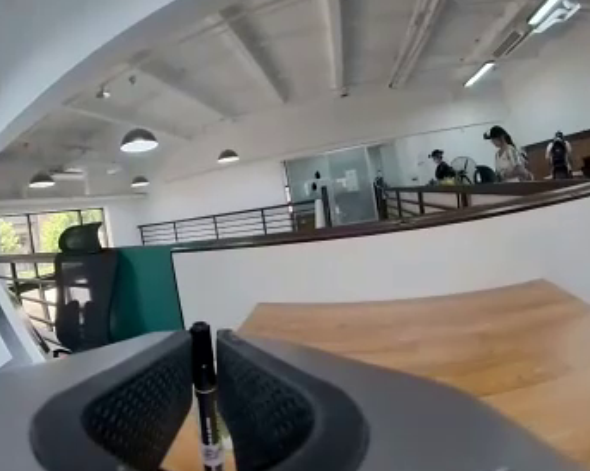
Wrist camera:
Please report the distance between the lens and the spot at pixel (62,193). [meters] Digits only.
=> 4.08
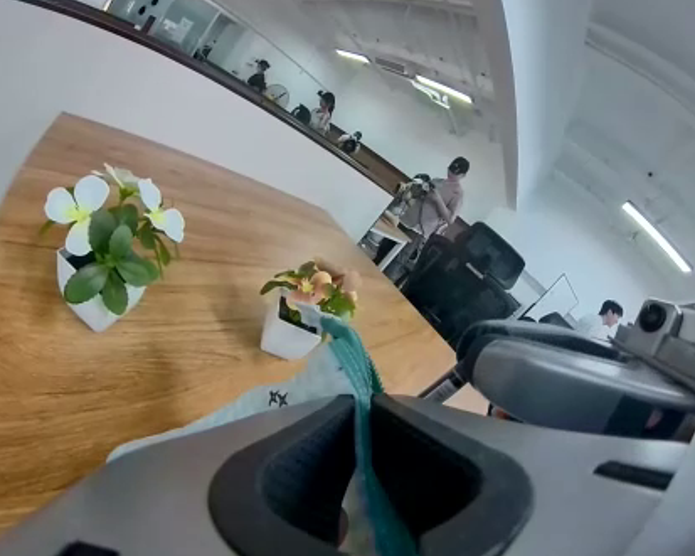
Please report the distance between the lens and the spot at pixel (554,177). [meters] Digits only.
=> 3.31
